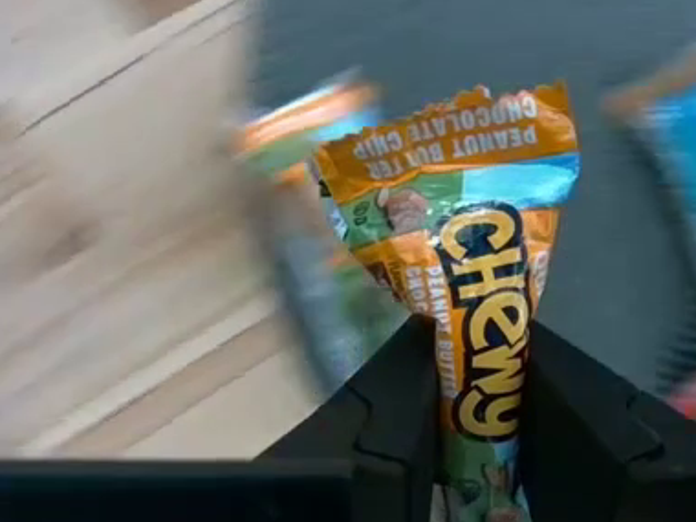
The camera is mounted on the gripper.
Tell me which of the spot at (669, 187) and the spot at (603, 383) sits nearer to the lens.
The spot at (603, 383).

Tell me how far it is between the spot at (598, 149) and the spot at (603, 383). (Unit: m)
0.149 metres.

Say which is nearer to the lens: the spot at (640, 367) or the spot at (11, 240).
The spot at (11, 240).

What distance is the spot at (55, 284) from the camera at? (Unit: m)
0.185 metres.

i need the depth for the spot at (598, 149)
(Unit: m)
0.200 metres.

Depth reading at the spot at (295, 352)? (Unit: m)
0.201 metres.

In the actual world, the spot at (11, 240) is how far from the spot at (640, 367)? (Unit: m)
0.220 metres.

